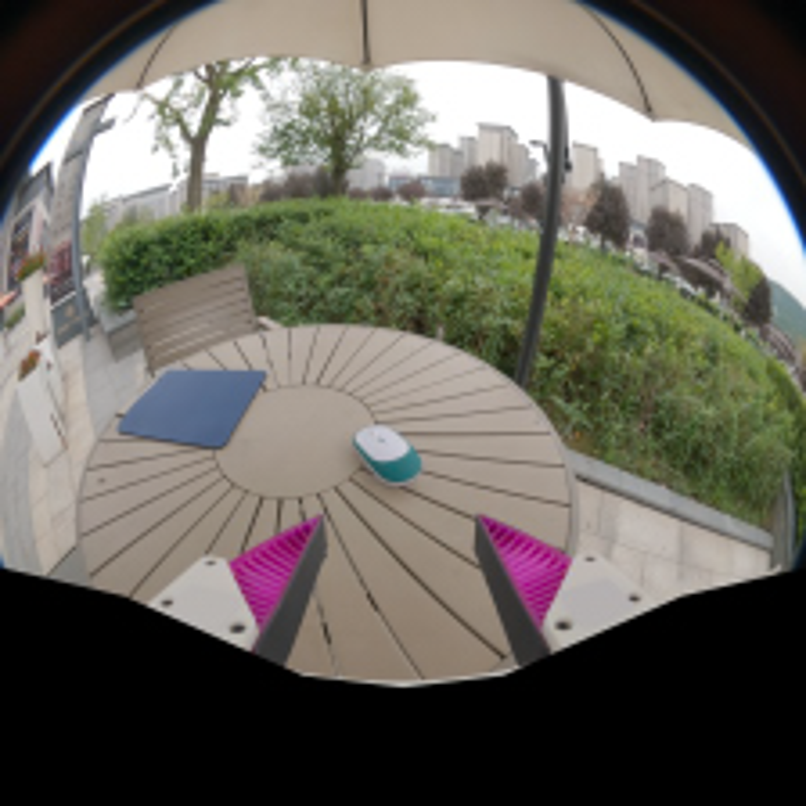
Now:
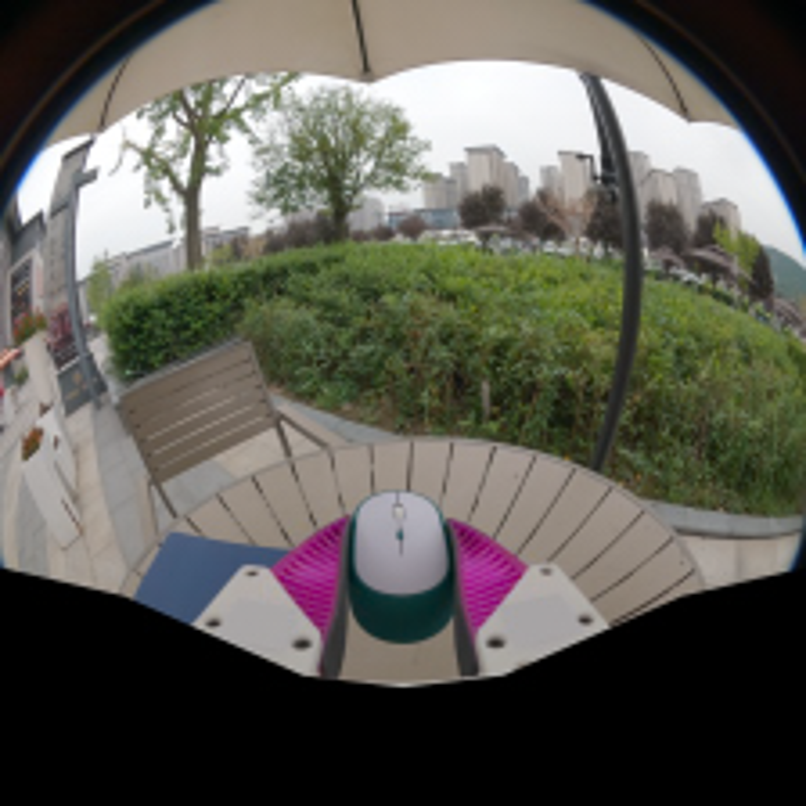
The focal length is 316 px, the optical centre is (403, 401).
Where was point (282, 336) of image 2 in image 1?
[268, 275]
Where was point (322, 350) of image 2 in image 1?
[302, 290]
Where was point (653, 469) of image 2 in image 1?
[587, 424]
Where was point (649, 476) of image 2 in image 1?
[586, 433]
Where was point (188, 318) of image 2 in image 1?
[183, 255]
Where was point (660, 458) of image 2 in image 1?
[599, 420]
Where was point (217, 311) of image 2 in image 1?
[211, 250]
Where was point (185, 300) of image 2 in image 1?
[182, 238]
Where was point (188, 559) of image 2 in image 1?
[180, 382]
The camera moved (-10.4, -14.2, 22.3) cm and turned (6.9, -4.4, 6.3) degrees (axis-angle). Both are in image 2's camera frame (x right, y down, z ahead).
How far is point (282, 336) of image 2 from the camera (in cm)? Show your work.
Same point in image 1: (268, 275)
Lens distortion: too large to triangulate
Estimated depth ≈ 230.2 cm
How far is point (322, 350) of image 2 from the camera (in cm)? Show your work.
Same point in image 1: (302, 290)
Lens distortion: too large to triangulate
Estimated depth ≈ 224.5 cm
